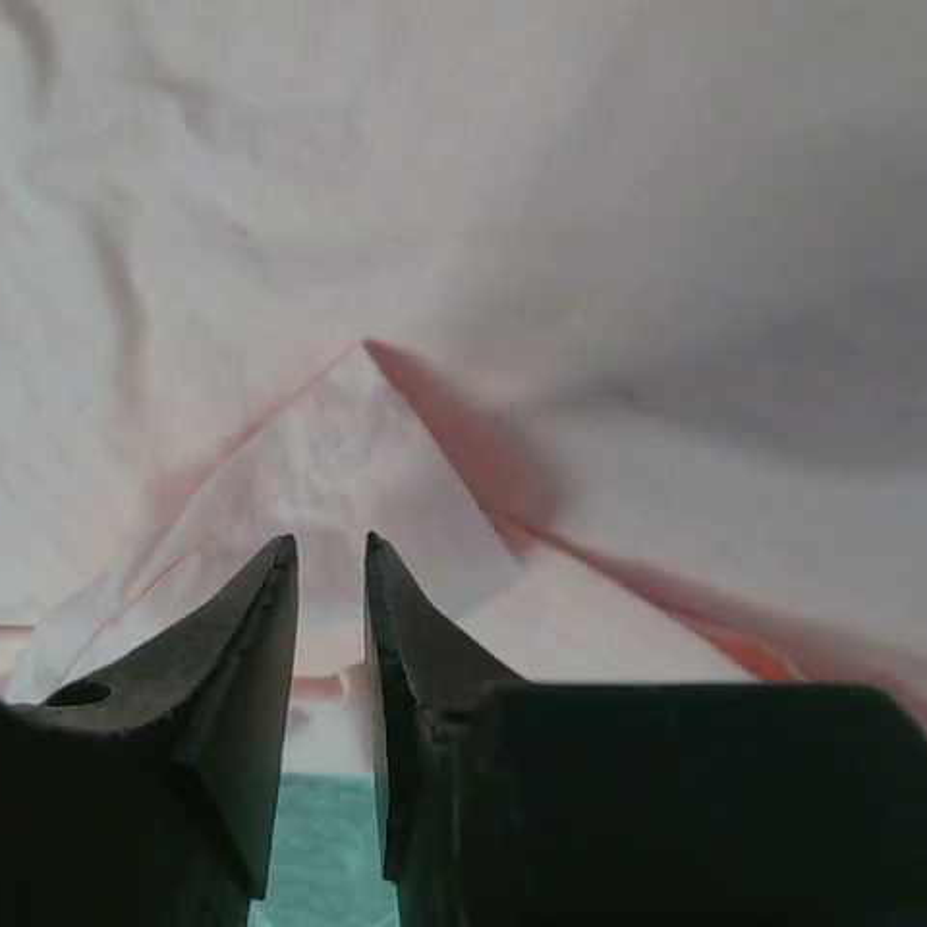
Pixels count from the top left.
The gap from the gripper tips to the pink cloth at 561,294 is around 7.1cm.
